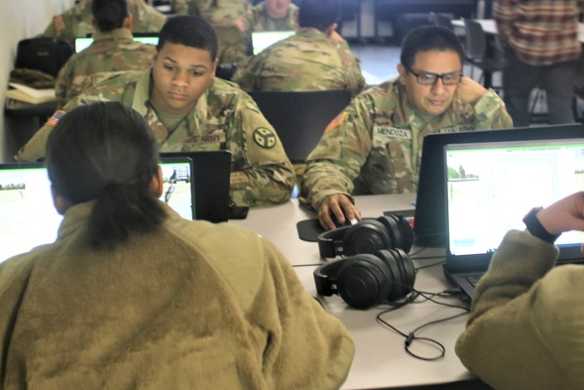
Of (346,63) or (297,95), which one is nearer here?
(297,95)

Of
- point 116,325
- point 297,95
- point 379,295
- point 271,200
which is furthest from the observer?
point 297,95

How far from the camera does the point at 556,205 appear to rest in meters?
1.44

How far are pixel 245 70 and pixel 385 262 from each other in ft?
8.78

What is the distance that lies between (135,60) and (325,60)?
945mm

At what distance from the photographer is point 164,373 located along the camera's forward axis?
44.7 inches

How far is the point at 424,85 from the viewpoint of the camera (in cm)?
246

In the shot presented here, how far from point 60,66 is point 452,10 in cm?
982

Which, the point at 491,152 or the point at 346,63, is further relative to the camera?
the point at 346,63

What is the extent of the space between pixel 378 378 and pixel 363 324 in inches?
9.4

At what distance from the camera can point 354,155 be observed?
8.48 ft

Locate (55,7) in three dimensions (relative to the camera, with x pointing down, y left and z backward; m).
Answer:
(-1.62, 2.04, -7.12)

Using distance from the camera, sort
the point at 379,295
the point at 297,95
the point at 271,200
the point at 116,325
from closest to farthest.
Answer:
1. the point at 116,325
2. the point at 379,295
3. the point at 271,200
4. the point at 297,95

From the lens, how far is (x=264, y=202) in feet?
8.31

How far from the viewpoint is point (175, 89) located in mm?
2523

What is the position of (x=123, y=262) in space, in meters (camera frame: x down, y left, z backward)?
(0.09, 0.23, -1.16)

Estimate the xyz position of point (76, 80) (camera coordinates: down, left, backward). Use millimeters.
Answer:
(-538, 1011, -3892)

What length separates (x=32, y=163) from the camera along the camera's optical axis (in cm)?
182

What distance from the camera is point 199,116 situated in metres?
2.62

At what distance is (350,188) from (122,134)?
1316mm

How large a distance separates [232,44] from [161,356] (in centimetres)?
504

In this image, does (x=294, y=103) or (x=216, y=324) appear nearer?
(x=216, y=324)

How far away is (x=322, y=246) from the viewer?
202cm
